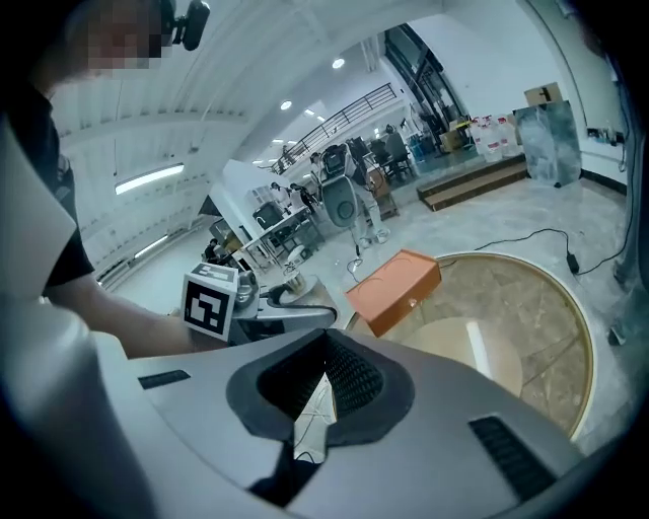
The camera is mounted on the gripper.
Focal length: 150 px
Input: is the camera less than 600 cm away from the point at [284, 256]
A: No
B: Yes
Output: B: Yes
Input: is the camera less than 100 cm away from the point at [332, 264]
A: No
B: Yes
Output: A: No
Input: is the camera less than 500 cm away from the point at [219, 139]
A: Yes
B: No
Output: A: Yes
